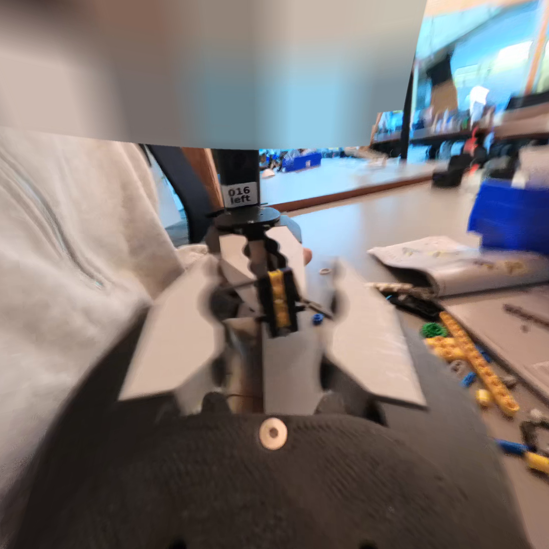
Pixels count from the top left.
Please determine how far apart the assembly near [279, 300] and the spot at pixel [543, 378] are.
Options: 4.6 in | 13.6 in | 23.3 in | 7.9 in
7.9 in
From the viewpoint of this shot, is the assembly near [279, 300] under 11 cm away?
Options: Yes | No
No
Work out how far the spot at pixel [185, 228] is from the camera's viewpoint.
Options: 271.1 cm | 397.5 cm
397.5 cm
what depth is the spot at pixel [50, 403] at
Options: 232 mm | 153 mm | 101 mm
101 mm
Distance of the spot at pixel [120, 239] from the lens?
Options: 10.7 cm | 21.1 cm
21.1 cm
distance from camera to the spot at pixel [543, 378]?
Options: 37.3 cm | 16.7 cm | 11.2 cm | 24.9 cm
16.7 cm
